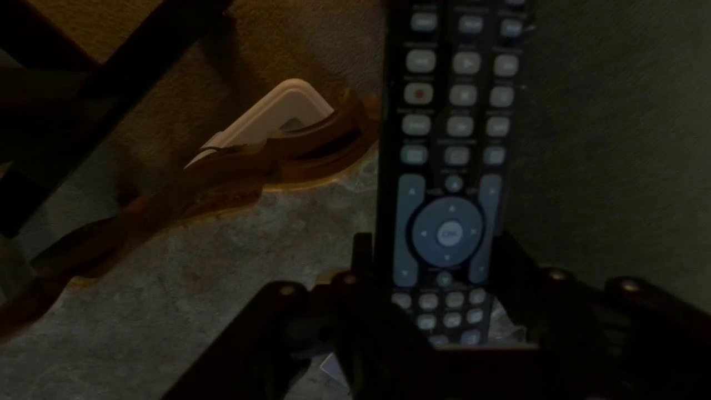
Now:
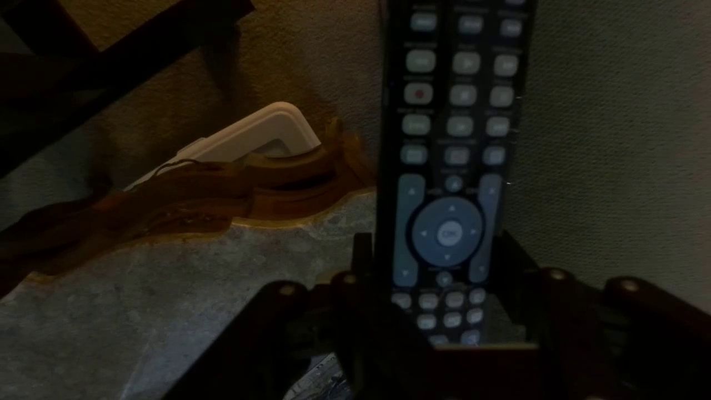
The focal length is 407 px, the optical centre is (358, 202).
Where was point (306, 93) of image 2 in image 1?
[313, 69]
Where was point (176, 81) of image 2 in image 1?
[182, 84]
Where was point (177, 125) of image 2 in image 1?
[192, 127]
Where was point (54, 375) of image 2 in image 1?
[117, 379]
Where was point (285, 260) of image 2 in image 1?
[325, 221]
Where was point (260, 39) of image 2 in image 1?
[256, 22]
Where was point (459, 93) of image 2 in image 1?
moved
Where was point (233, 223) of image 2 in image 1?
[264, 190]
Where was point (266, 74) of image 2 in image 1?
[269, 57]
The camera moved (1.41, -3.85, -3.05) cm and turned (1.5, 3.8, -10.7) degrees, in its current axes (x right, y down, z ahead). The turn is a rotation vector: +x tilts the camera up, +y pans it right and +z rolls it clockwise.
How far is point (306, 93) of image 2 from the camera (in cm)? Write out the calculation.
Same point in image 1: (313, 69)
Lens distortion: small
With the camera's turn undone = (313, 69) rotated by (-1.5, -3.8, 10.7) degrees = (311, 71)
Shift in y = 71 - 93 = -22 px
Pixels from centre = 71 - 202 = -131 px
Depth = (focal length · move down - pixels from centre · move ahead) / shift = (407 · (-3.85) - (-131) · (-3.05)) / (-22) = (-1566.95 - 399.55) / (-22) = -1966.5 / (-22) = 89.4 cm
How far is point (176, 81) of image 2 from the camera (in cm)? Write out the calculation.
Same point in image 1: (182, 84)
Lens distortion: small
With the camera's turn undone = (182, 84) rotated by (-1.5, -3.8, 10.7) degrees = (176, 58)
Shift in y = 58 - 81 = -23 px
Pixels from centre = 58 - 202 = -144 px
Depth = (focal length · move down - pixels from centre · move ahead) / shift = (407 · (-3.85) - (-144) · (-3.05)) / (-23) = (-1566.95 - 439.2) / (-23) = -2006.15 / (-23) = 87.2 cm
